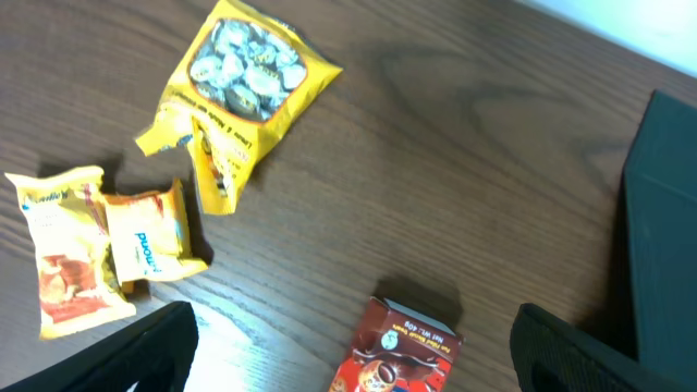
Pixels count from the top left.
If this photo were printed on thin paper and viewed from the printed side, on which side would the yellow-orange packet at (146, 216) be: right or left? Answer: left
To swap the yellow cracker packet at (251, 76) and the yellow-orange packet at (146, 216), which way should someone at the camera slide the yellow cracker packet at (251, 76), left or right? Answer: left
In a sideways sweep starting at the far left edge of the camera view, does the gripper line up with the yellow cracker packet at (251, 76) before or after its current spot? Answer: before
